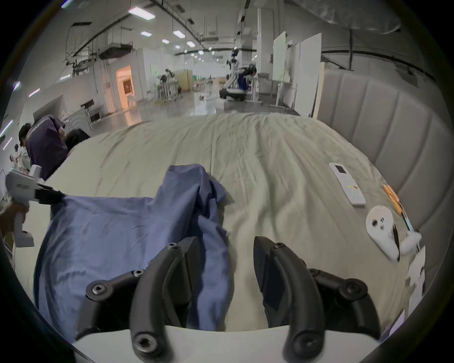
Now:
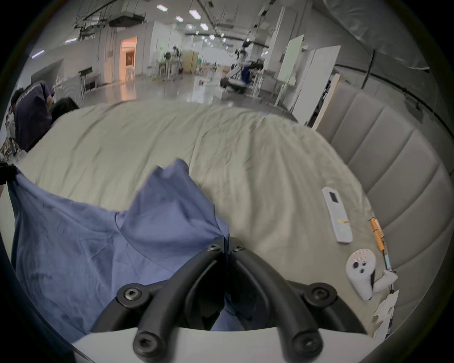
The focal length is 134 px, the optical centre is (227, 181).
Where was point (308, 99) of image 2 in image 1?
[306, 92]
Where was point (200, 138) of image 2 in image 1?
[215, 141]
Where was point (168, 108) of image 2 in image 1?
[181, 123]
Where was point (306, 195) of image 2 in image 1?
[314, 170]
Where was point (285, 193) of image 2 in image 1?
[295, 171]
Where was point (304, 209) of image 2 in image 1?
[314, 180]
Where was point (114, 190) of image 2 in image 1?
[150, 189]
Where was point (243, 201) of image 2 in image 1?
[260, 180]
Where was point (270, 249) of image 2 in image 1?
[290, 213]
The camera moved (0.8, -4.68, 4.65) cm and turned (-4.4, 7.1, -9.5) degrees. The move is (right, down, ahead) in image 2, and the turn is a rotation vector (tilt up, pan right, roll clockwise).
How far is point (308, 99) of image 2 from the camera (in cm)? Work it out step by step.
In image 1: (306, 92)
Lens distortion: too large to triangulate
Depth by eye: about 186.8 cm
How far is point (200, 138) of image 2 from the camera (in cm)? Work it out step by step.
In image 1: (215, 141)
Lens distortion: small
With the camera's turn undone = (215, 141) rotated by (4.4, -7.1, 9.5) degrees = (206, 126)
Disparity in y = 126 - 138 = -12 px
Pixels from centre = 126 - 181 = -55 px
Depth = (focal length * move down - pixels from centre * move ahead) / disparity = (134 * (-4.68) - (-55) * 4.65) / (-12) = (-627.12 - (-255.75)) / (-12) = -371.37 / (-12) = 30.9 cm
